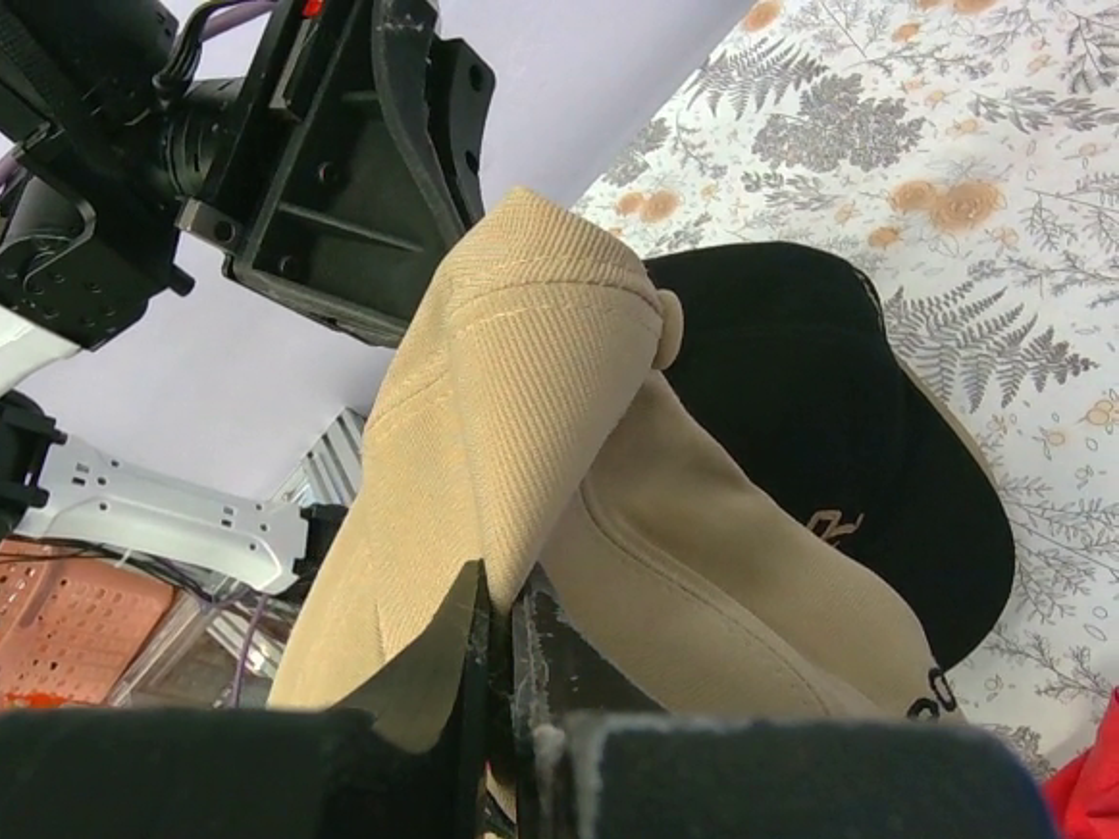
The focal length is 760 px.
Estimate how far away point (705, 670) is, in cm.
15.9
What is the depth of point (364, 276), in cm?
21.5
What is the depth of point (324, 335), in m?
0.879
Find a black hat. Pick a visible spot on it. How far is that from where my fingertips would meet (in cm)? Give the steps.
Where the fingertips would meet: pixel (505, 564), depth ≈ 14.9 cm
Black hat: pixel (831, 424), depth ≈ 34.7 cm
Forward = object depth - fingertip depth = 34.7 - 14.9 = 19.8 cm
Right of the fingertips ≈ 14.9 cm
Down from the fingertips ≈ -4.0 cm
Straight-line distance = sqrt(forward^2 + right^2 + down^2) = sqrt(19.8^2 + 14.9^2 + (-4.0)^2) = 25.1 cm
